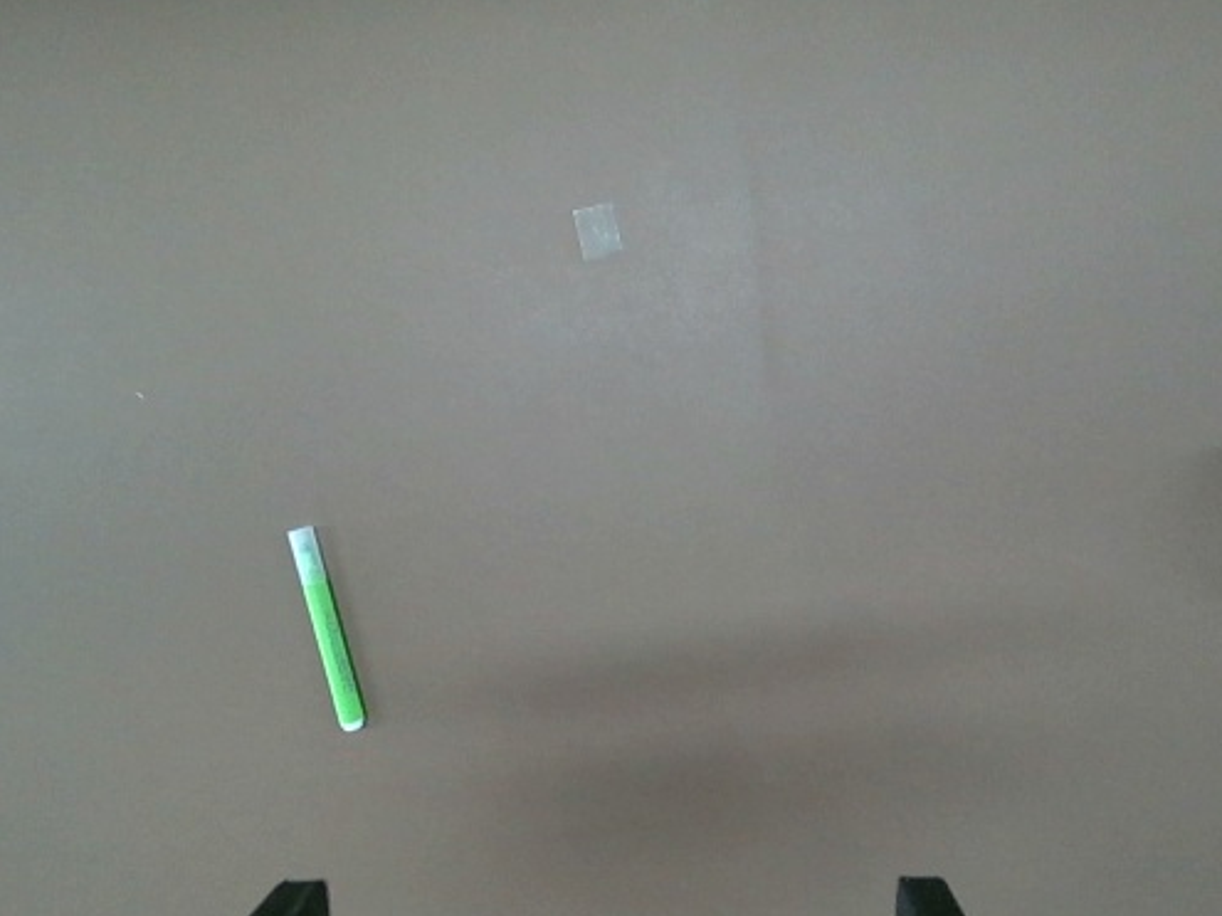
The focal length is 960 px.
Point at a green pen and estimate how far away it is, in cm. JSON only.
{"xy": [304, 539], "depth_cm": 59.3}
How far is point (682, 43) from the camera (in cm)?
54.8
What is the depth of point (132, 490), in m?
0.598
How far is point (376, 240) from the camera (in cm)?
57.1
